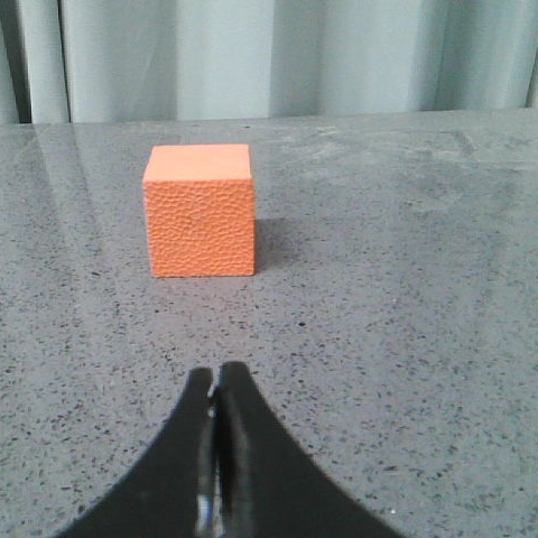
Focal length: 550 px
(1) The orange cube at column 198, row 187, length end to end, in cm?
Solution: About 8.1 centimetres
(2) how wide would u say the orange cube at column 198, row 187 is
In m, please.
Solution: About 0.058 metres
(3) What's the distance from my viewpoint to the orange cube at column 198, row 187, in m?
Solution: About 0.291 metres
